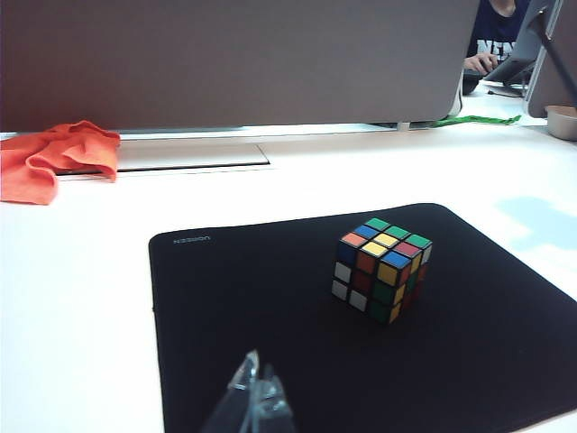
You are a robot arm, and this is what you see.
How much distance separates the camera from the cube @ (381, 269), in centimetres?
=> 31.1 centimetres
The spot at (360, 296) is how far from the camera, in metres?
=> 0.334 metres
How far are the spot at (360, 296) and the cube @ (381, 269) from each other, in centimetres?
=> 3.7 centimetres
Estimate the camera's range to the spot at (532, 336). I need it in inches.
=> 13.0 inches
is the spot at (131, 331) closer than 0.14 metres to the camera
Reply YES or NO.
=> NO
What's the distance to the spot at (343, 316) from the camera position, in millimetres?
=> 335 millimetres
